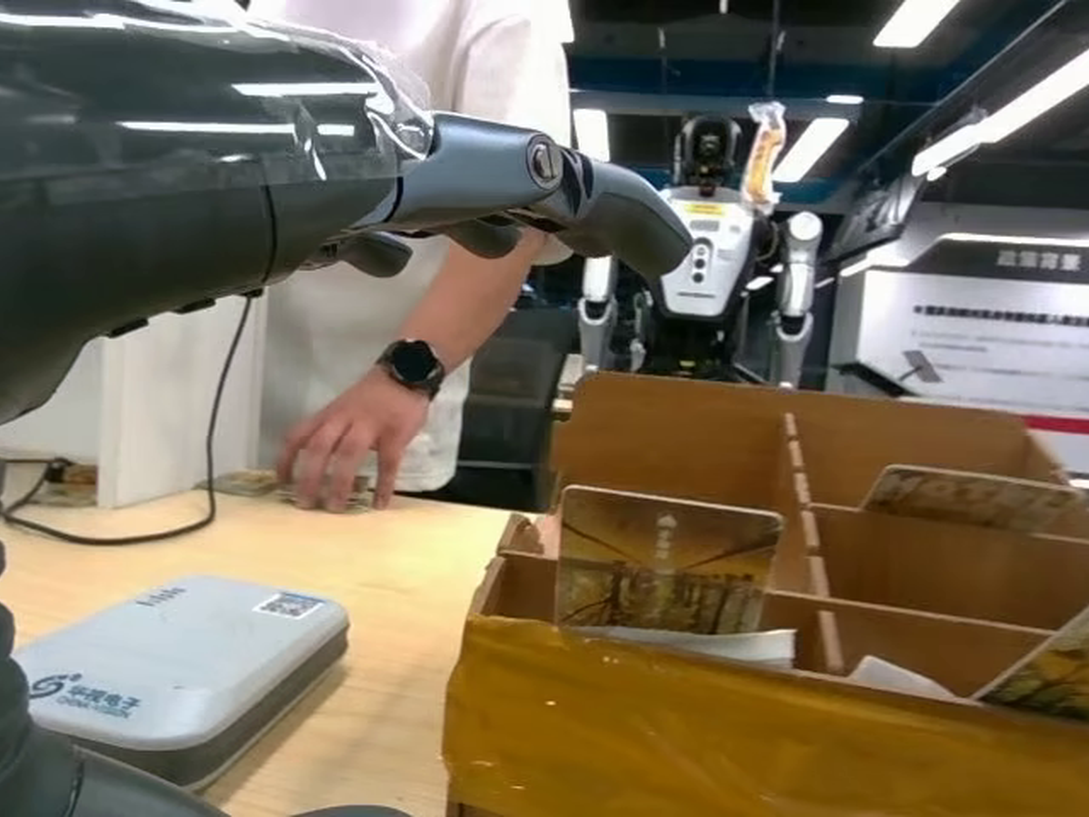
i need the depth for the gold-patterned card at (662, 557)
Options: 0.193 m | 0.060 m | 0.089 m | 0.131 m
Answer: 0.193 m
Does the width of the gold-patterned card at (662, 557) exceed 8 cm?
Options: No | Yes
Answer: No
